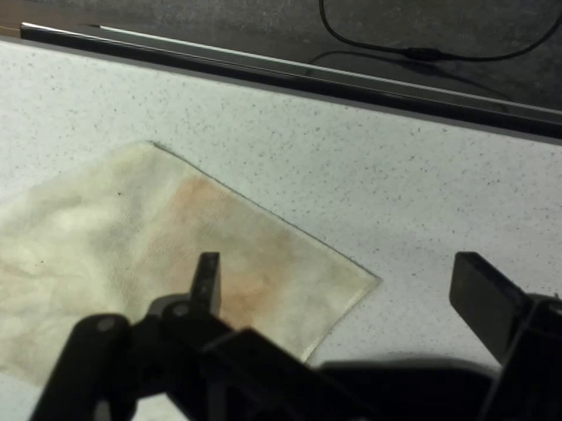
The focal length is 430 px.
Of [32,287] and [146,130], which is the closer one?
[146,130]

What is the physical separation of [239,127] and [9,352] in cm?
31.8

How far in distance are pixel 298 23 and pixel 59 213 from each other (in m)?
0.891

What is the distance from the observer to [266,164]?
298 mm

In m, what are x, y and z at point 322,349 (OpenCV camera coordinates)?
(0.034, 0.117, 0.362)

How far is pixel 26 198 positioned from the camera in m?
0.319

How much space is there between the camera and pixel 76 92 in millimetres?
286

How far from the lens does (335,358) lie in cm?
36.4

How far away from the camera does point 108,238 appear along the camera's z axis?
12.77 inches

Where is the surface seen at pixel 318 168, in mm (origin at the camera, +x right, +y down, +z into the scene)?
(25, -29, 297)

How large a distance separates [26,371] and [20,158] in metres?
0.223

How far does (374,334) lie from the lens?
0.350 metres

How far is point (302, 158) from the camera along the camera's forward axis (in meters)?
0.294

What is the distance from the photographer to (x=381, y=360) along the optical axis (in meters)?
0.361

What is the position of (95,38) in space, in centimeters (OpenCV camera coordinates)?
(-14.3, -13.2, 32.2)

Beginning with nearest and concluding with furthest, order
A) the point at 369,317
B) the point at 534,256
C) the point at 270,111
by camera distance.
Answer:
the point at 270,111, the point at 534,256, the point at 369,317

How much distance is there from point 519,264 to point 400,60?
843 mm

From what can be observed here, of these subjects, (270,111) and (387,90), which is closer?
(270,111)

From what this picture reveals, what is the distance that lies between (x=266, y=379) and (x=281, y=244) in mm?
238

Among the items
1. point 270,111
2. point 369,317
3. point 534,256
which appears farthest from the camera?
point 369,317

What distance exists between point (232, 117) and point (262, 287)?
0.445 feet

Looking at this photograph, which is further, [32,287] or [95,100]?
[32,287]

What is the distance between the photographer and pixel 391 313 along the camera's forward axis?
1.118ft
